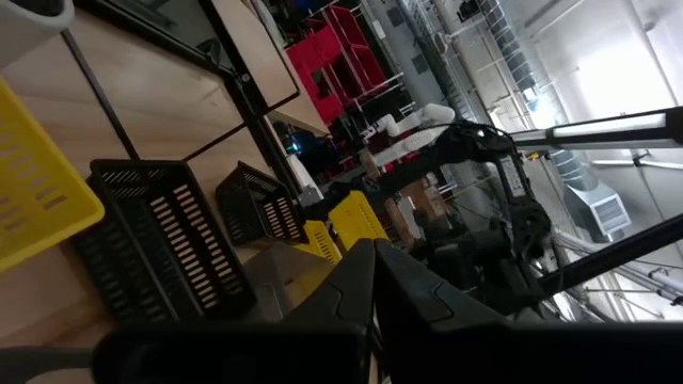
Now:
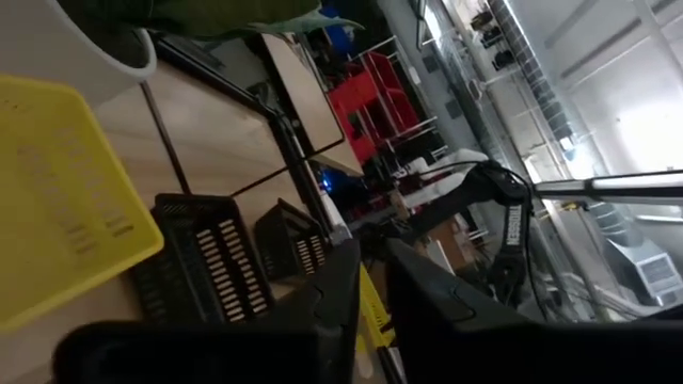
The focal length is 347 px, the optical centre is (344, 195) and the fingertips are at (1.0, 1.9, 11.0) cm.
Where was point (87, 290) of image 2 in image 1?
[19, 264]
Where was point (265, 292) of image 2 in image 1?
[229, 257]
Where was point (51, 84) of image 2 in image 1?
out of view
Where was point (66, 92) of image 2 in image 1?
out of view
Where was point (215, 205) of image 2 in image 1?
[163, 170]
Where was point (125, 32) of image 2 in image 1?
out of view
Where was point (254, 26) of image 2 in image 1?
out of view
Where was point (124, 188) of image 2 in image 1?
[51, 157]
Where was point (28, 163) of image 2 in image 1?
out of view
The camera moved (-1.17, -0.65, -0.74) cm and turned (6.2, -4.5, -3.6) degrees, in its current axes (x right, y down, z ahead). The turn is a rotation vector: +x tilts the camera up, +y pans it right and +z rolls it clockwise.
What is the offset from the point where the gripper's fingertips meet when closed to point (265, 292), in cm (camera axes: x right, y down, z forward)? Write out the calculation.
Same point in image 1: (229, 257)
Lens distortion: small
With the camera's turn undone = (229, 257) rotated by (-6.2, 4.5, 3.6) degrees = (251, 288)
Shift in x = 251 - 265 = -14 px
Pixels from centre = 251 - 344 = -93 px
Depth = (focal length * move right - pixels from centre * move ahead) / shift = (347 * (-1.17) - (-93) * (-0.74)) / (-14) = (-405.99 - 68.82) / (-14) = -474.81 / (-14) = 33.9 cm
Right of the camera = (x - centre x) * depth / focal length = (265 - 344) * 33.9 / 347 = -7.7 cm
Down from the camera = (y - centre y) * depth / focal length = (292 - 195) * 33.9 / 347 = 9.5 cm
Offset = (right, down, depth) - fingertips = (-7.7, 9.5, 33.9) - (1.0, 1.9, 11.0) = (-8.7, 7.6, 22.9) cm
Would closing now pinch that exact spot? no
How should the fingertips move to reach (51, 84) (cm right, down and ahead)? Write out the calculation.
Same point in image 1: out of view, so can't triangulate
Estimated depth ≈ 19.2 cm
Right of the camera ≈ -16.4 cm
Down from the camera ≈ -6.2 cm
Offset = (right, down, depth) - fingertips = (-16.4, -6.2, 19.2) - (1.0, 1.9, 11.0) = (-17.4, -8.1, 8.2) cm
Would closing now pinch that exact spot? no
